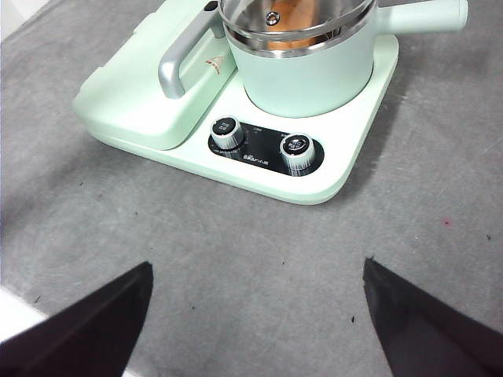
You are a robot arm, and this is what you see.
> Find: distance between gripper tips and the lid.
11.4 in
